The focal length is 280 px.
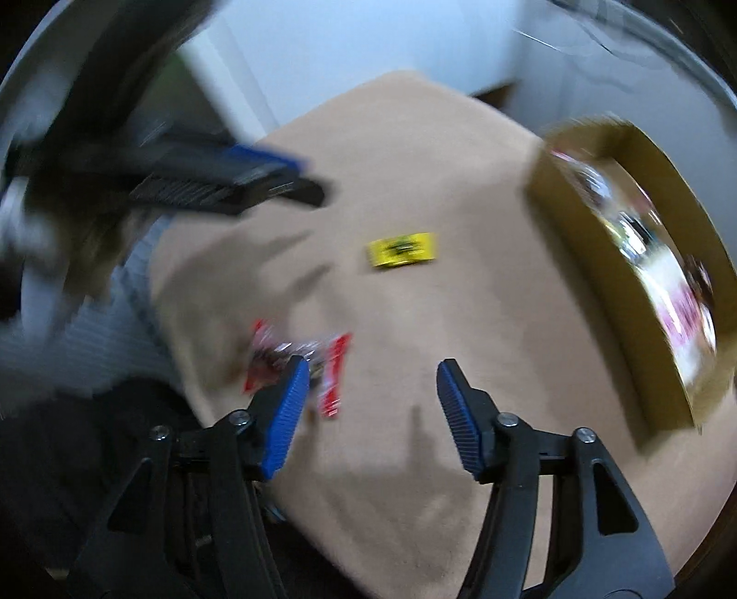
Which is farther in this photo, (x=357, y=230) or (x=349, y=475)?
(x=357, y=230)

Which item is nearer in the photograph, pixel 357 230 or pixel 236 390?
pixel 236 390

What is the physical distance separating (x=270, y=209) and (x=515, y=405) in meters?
0.258

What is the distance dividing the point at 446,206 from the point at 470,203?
0.021m

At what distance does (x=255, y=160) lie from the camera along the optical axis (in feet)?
0.364

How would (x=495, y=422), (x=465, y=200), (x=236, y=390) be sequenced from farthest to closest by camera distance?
(x=465, y=200)
(x=236, y=390)
(x=495, y=422)

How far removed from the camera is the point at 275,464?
6.8cm

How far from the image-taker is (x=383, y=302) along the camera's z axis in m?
0.197

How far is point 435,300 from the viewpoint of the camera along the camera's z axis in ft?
0.630

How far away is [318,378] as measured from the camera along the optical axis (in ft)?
0.591

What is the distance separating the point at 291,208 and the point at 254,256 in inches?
2.15

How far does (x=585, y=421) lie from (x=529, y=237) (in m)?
0.148

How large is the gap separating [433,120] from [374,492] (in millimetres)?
341

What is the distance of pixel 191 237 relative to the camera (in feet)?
0.840

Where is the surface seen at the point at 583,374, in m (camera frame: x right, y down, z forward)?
(0.151, 0.059, 0.154)

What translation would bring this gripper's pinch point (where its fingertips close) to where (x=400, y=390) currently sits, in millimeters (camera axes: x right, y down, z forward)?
(18, 27, 44)

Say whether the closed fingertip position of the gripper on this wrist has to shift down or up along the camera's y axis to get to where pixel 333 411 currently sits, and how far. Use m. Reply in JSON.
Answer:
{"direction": "down", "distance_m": 0.042}

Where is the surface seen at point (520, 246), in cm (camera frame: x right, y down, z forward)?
(11.5, -3.4, 19.6)

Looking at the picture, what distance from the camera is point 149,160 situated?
0.226 feet

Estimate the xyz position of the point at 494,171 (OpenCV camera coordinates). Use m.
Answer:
(0.113, -0.109, 0.225)

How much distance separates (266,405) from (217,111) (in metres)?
0.347

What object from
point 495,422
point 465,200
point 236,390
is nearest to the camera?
point 495,422

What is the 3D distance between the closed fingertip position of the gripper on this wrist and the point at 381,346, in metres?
0.057

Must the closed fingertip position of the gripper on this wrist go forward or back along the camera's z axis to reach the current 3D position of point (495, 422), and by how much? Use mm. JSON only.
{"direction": "back", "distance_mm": 56}

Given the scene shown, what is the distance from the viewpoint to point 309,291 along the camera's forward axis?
8.23 inches

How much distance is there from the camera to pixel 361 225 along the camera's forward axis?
0.735 feet

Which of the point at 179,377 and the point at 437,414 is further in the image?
the point at 179,377
